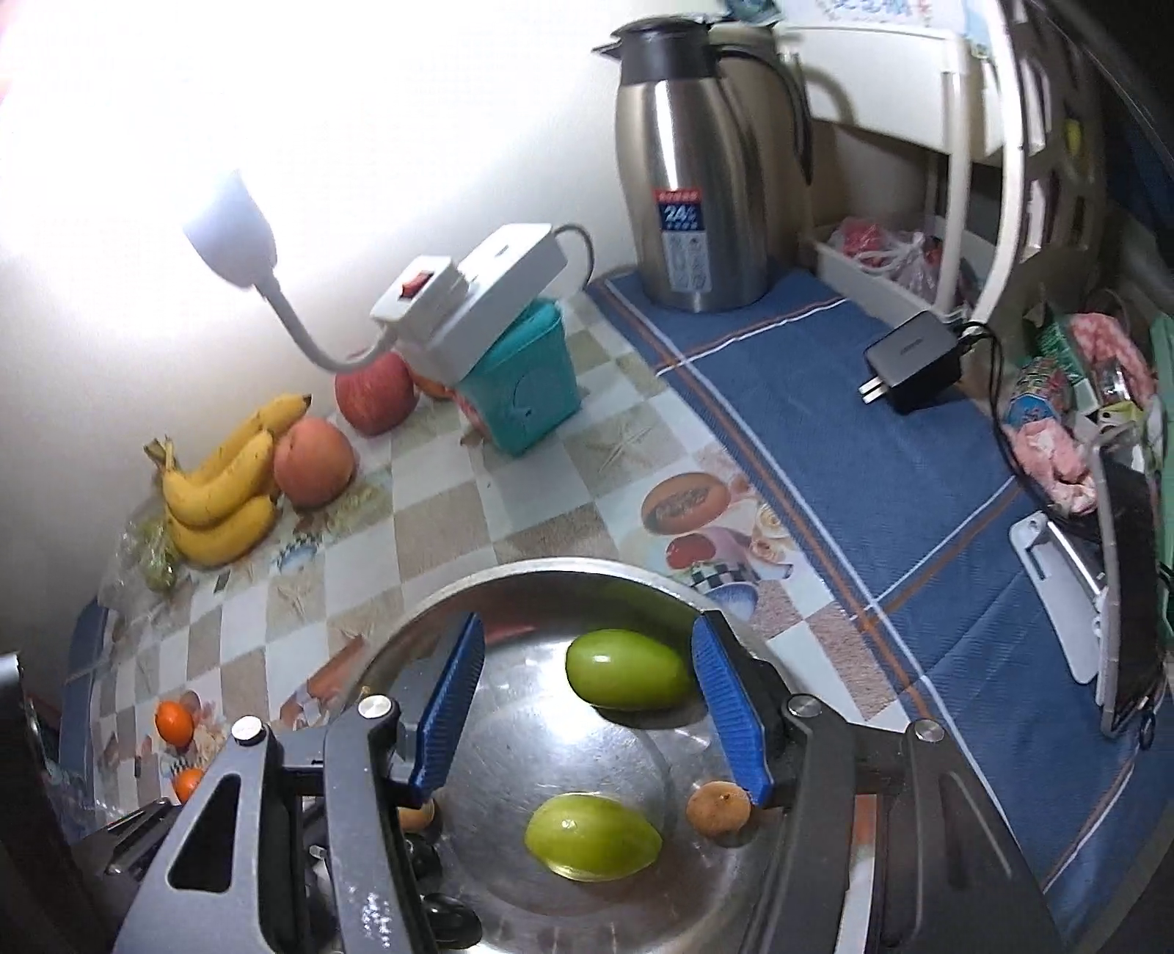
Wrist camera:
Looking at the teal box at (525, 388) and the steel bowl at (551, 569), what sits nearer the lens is the steel bowl.
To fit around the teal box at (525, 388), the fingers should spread 7 cm.
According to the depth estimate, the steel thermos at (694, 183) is 28 cm from the camera.
